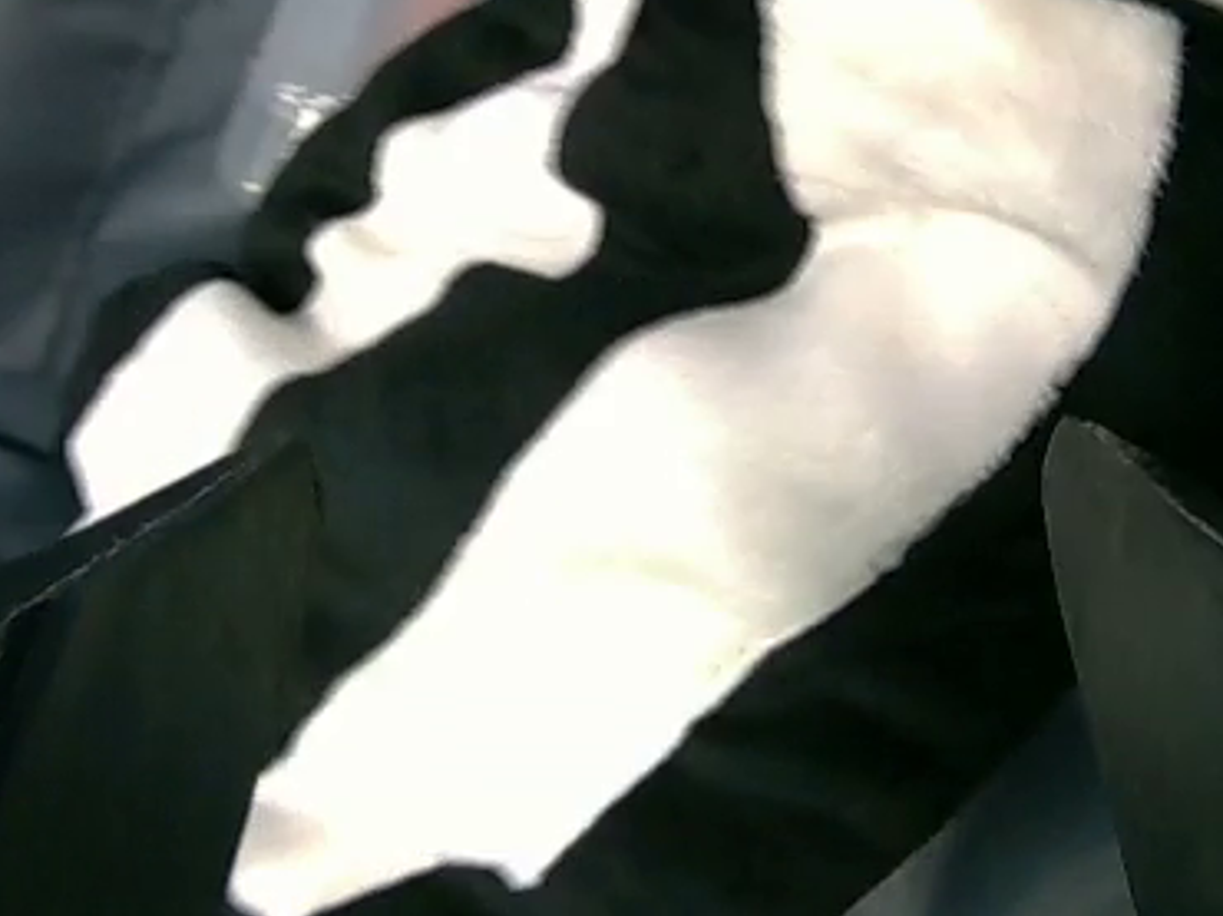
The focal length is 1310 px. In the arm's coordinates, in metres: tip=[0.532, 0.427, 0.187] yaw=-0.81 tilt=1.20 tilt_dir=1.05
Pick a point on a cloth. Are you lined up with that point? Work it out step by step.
Cloth: at (788, 335)
Going straight down, the gripper lands at: (912, 472)
Offset right in the picture ≈ -0.018 m
Offset up in the picture ≈ 0.021 m
Picture right, in the arm's axes = (cos(yaw), sin(yaw)) = (cos(-0.81), sin(-0.81)) = (0.689, -0.724)
Picture up, in the arm's axes = (-sin(yaw), cos(yaw)) = (0.724, 0.689)
Move = offset right × picture right + offset up × picture up = -0.018 × (0.689, -0.724) + 0.021 × (0.724, 0.689) = (0.003, 0.028) m
New position = tip + move = (0.532, 0.427) + (0.003, 0.028) = (0.535, 0.455) m
Distance to move = √(0.003² + 0.028²) = 0.028 m
Lined up (within 0.02 m)? 0.028 ≥ 0.02, so no
